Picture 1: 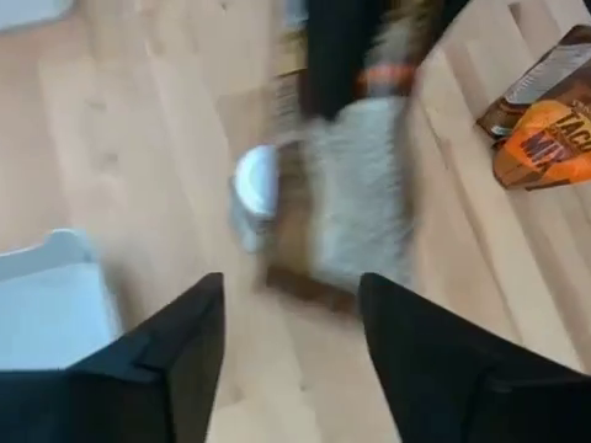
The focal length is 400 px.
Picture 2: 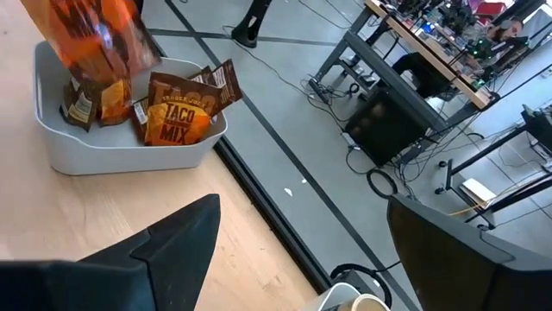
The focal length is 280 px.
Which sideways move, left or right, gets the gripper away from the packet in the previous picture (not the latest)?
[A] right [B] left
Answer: B
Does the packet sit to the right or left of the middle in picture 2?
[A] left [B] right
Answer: A
